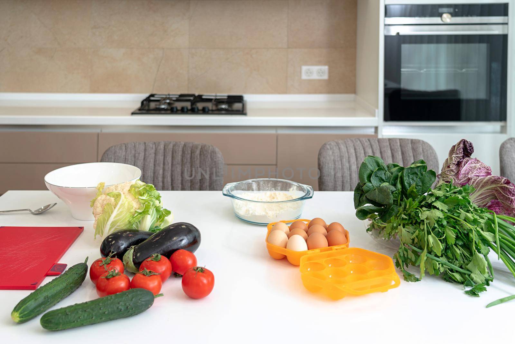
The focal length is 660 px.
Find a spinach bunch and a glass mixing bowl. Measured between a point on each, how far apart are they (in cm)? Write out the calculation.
Spinach bunch: pixel (388, 186), depth ~ 134.4 cm
Glass mixing bowl: pixel (267, 199), depth ~ 161.9 cm
Offset in the image plane ~ 24.8 cm
Depth offset = 161.9 - 134.4 = 27.5 cm
Distance = sqrt(offset in the image plane**2 + depth offset**2) = sqrt(24.8**2 + 27.5**2) = 37.0 cm
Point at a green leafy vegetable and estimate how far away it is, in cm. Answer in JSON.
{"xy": [128, 208], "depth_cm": 142.7}
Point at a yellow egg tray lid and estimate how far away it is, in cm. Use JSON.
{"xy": [347, 271], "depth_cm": 127.0}
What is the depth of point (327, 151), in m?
2.138
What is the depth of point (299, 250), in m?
1.331
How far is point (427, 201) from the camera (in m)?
1.280
